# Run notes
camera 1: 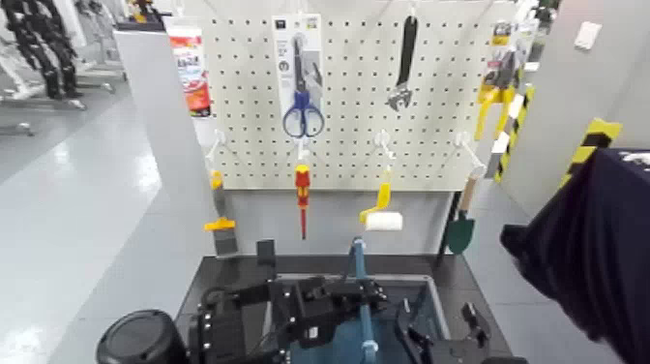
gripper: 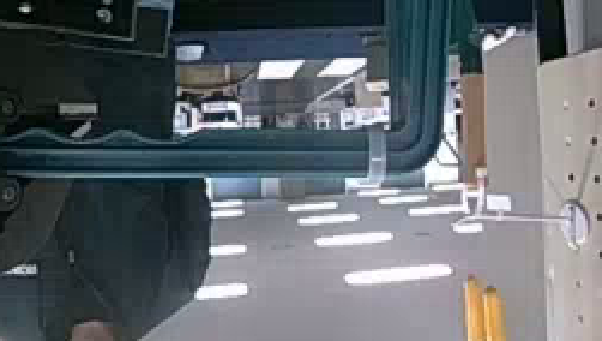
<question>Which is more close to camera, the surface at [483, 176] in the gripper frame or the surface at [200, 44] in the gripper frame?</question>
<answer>The surface at [483, 176] in the gripper frame.</answer>
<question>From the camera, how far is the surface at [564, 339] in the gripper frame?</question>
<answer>Approx. 450 millimetres.</answer>
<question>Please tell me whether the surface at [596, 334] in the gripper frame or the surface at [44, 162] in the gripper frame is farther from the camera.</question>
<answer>The surface at [596, 334] in the gripper frame.</answer>
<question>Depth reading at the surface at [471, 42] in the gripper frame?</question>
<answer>Approx. 402 millimetres.</answer>
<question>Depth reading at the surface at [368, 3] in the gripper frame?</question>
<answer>Approx. 1526 millimetres.</answer>
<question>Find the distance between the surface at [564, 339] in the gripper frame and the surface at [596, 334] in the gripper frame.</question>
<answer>Approx. 47 millimetres.</answer>
